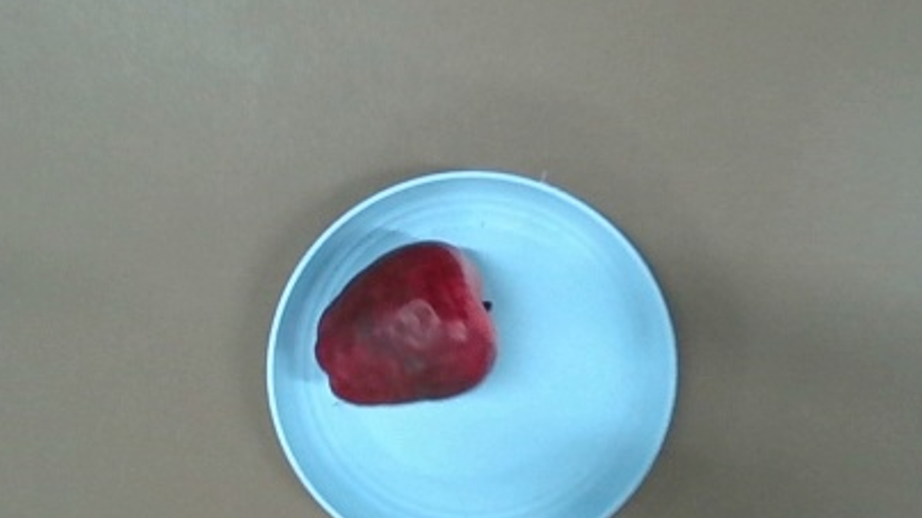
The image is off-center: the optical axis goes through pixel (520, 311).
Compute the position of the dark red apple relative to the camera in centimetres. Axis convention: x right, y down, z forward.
[-4.9, 1.1, 37.6]
